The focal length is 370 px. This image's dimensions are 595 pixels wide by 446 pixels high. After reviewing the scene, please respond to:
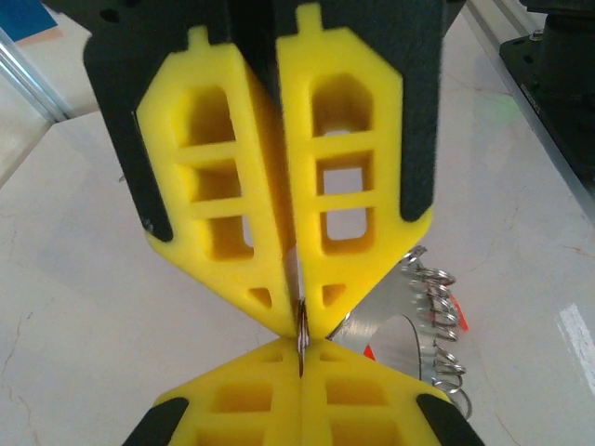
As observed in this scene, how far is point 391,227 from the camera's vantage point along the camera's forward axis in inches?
2.71

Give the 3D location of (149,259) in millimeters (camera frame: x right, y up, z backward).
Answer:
(-144, -36, -352)

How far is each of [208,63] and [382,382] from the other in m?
0.066

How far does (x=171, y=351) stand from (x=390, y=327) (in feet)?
0.536

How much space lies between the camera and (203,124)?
7.1 cm

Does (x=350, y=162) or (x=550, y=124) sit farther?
(x=550, y=124)

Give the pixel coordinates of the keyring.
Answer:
(386, 325)

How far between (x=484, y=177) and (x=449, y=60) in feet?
0.607

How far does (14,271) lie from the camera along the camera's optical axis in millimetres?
411

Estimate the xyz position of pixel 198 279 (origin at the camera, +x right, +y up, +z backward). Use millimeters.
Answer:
(-21, -12, -77)

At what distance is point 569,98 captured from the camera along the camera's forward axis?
29.4cm

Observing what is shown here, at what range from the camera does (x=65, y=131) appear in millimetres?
639

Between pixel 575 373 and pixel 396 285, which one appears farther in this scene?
pixel 396 285

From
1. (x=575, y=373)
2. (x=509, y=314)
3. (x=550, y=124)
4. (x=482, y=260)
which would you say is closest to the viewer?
(x=575, y=373)

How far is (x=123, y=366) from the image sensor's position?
282 millimetres

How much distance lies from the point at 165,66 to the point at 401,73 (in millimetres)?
39

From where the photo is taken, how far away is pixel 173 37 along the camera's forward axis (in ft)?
0.198

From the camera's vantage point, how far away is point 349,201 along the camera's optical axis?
0.220ft
